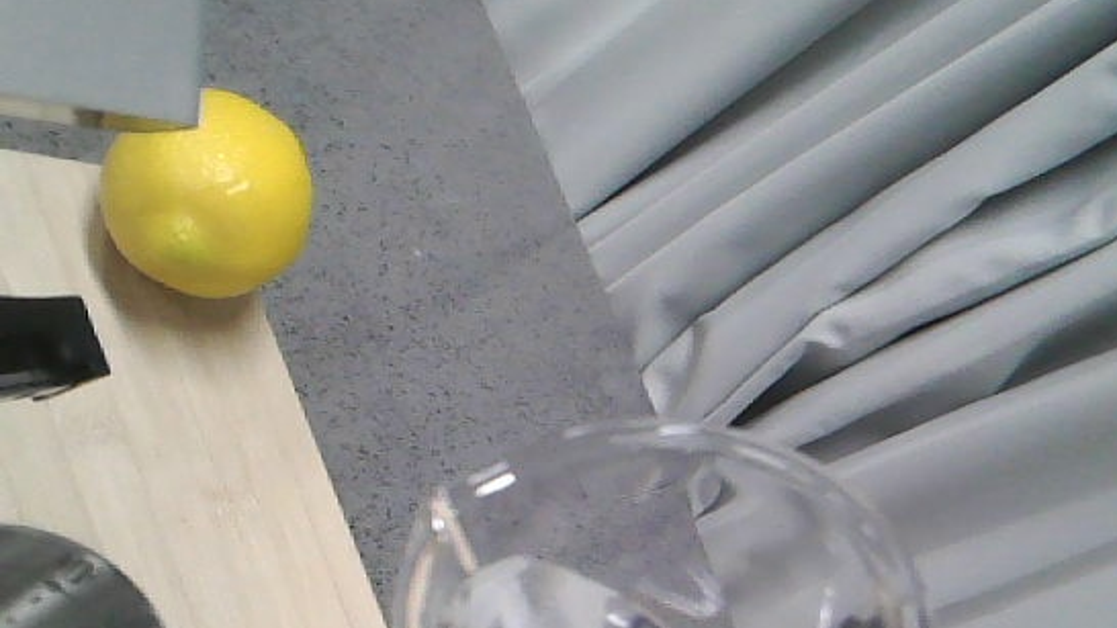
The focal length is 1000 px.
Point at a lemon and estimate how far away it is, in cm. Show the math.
Pixel: (207, 191)
Edge pixels: (109, 236), (307, 160)
Size in the image = sqrt((307 - 109)^2 + (236 - 160)^2) = 212 px
Physical size ≈ 6.8 cm
Depth = focal length * physical size / size in the image = 1000 * 6.8 / 212 = 32.1 cm
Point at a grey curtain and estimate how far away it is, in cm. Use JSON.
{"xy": [921, 199], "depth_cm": 59.5}
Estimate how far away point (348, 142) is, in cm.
53.1
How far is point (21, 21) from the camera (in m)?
0.118
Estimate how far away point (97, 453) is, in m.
0.314
